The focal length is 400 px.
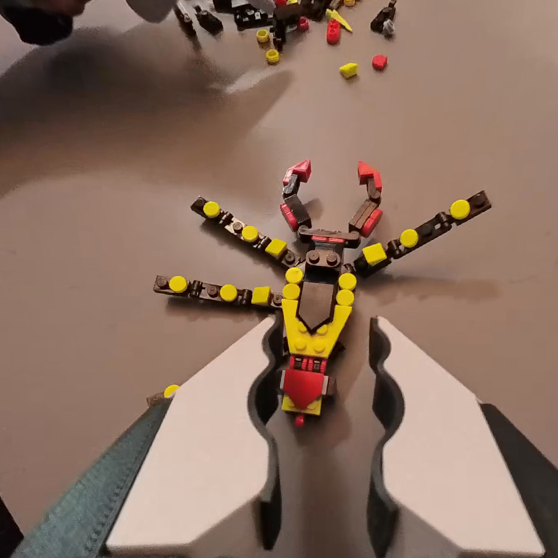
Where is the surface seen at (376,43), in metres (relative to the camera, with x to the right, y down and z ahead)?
(0.064, -0.140, 0.274)

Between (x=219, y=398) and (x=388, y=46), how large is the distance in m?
0.259

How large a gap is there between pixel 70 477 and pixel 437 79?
28.7 cm

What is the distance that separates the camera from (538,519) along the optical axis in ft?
0.181

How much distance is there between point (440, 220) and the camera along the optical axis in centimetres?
17.8

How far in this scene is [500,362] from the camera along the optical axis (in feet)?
0.550

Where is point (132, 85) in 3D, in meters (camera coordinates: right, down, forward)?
(-0.086, -0.112, 0.287)

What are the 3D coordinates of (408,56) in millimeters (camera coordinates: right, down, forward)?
(82, -130, 265)

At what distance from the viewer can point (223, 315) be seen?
20.2cm

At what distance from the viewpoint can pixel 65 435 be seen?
18.6cm

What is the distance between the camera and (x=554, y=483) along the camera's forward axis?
6.1 centimetres

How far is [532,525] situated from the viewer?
5.4cm

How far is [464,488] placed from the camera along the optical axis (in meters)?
0.062

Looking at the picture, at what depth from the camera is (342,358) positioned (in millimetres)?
181

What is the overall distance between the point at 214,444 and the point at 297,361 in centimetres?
9.0
